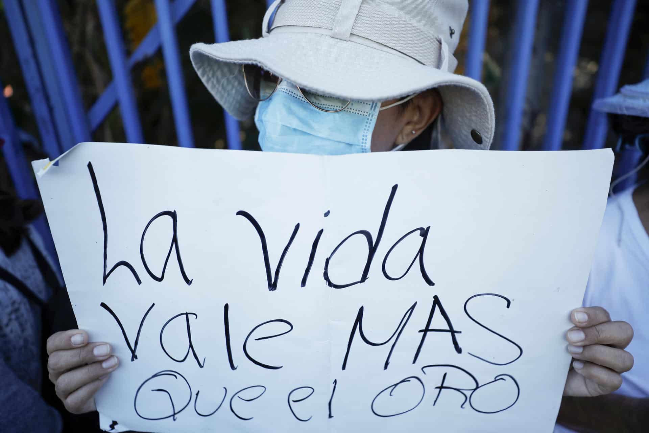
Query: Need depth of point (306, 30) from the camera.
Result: Roughly 16.0 in
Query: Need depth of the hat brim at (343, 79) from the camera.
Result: Roughly 14.6 in
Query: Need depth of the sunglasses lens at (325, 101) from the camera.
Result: Roughly 16.1 in
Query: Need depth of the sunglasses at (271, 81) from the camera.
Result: Roughly 18.0 in
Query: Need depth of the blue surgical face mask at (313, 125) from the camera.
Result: Roughly 16.4 in
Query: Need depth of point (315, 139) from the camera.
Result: Roughly 16.6 in
